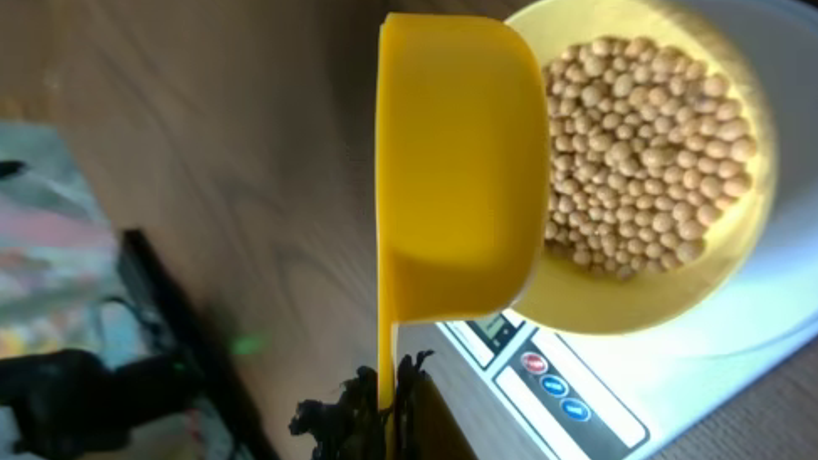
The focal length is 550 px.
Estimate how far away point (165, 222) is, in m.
0.600
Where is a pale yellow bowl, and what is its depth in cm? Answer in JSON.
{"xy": [578, 303], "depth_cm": 20.8}
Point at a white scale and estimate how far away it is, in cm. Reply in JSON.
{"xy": [605, 395], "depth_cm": 25.2}
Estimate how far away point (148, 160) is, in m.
0.613
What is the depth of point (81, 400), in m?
0.462
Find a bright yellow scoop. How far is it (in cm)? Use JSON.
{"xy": [459, 93], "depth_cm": 9.7}
